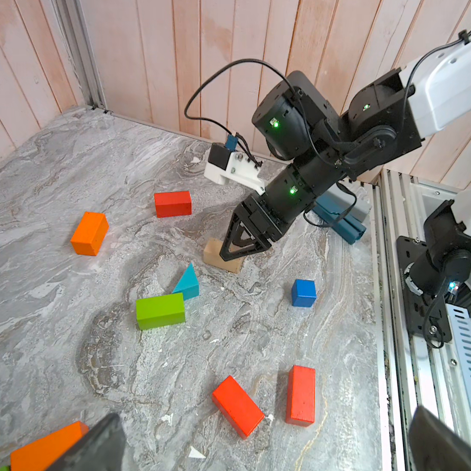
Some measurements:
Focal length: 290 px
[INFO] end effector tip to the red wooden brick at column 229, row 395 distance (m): 0.262
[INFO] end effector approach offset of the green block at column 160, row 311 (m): 0.244
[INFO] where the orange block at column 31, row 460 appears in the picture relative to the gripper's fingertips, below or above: below
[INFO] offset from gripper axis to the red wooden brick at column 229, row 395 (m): left: 0.043 and down: 0.196
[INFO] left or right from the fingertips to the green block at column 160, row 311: left
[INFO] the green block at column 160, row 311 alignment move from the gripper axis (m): left: 0.137 and down: 0.141
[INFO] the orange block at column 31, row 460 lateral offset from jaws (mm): left: 221
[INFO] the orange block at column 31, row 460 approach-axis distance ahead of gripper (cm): 9.9
